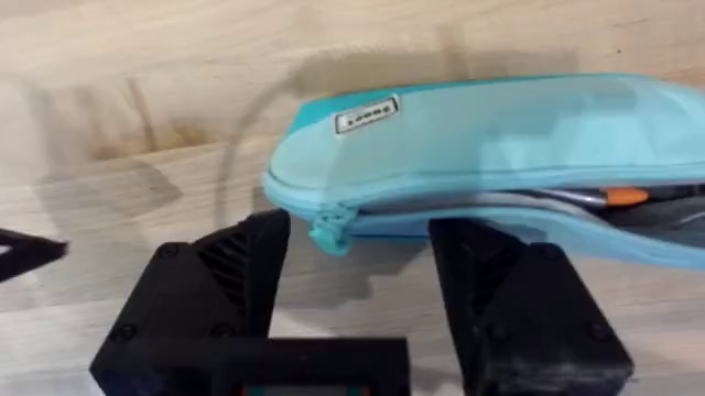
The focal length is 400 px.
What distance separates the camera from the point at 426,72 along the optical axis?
0.234m

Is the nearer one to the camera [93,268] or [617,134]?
[617,134]

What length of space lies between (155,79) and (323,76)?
4.00 inches

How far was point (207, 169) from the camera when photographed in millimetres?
252

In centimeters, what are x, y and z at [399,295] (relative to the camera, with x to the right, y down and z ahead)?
(2.7, 6.7, 26.1)

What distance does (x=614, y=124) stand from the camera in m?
0.186

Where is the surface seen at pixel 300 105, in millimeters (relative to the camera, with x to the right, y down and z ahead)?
(-34, -52, 239)

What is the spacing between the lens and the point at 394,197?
18.8 cm

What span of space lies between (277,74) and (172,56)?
0.209ft

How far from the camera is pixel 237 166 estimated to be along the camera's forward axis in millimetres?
250

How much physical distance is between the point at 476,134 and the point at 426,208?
43 millimetres

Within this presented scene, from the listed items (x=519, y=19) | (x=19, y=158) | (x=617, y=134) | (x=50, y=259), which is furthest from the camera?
(x=19, y=158)

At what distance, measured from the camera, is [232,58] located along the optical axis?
238 millimetres

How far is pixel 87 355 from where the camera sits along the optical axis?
279 mm

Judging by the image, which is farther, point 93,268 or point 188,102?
point 93,268

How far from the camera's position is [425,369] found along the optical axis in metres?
0.269

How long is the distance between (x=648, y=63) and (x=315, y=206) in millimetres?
204

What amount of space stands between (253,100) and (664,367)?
0.312 m

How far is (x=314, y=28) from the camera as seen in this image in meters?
0.233

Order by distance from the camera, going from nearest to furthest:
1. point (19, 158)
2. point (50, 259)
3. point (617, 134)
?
point (50, 259) → point (617, 134) → point (19, 158)

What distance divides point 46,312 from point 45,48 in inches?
6.87

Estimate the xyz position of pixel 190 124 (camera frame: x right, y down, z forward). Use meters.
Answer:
(-0.103, -0.041, 0.247)

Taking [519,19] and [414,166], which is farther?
[519,19]
